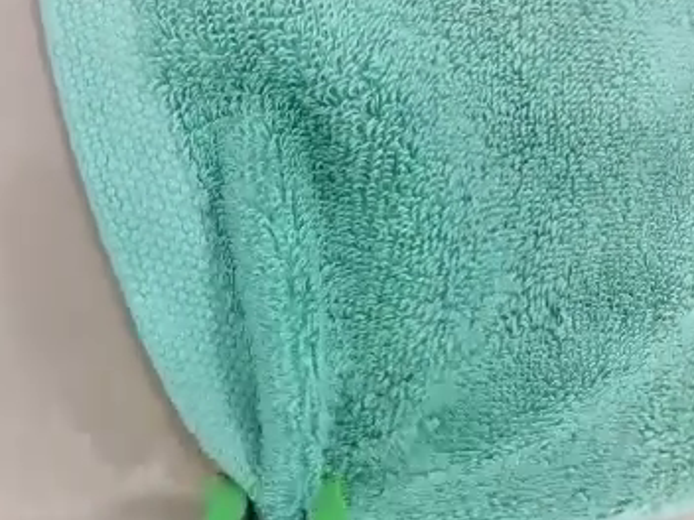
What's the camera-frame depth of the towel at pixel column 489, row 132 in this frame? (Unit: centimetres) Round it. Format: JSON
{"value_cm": 13}
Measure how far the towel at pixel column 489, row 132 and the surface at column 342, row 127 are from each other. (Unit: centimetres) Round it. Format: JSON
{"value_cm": 3}
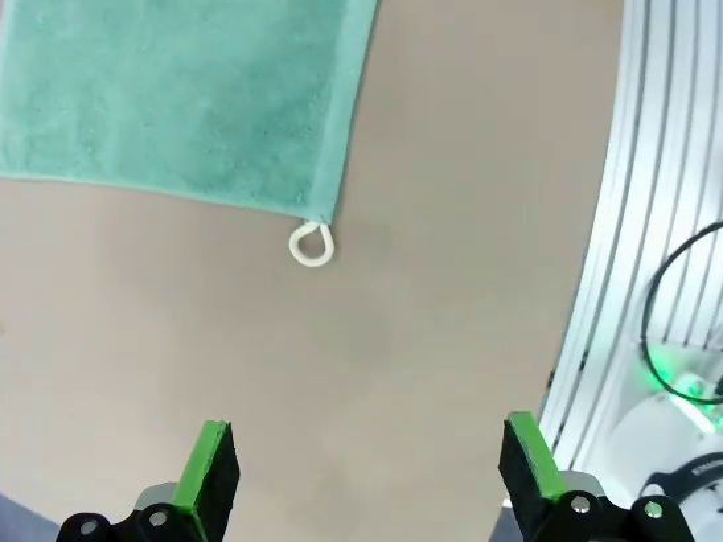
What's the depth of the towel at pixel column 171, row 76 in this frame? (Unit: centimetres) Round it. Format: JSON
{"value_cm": 30}
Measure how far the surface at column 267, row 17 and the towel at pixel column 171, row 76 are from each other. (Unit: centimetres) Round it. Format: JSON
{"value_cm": 8}
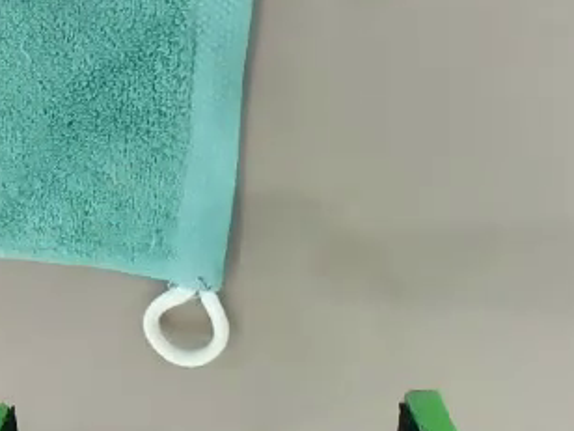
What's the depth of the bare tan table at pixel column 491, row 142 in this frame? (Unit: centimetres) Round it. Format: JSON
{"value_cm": 21}
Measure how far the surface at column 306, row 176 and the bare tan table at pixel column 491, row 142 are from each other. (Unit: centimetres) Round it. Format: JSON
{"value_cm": 6}
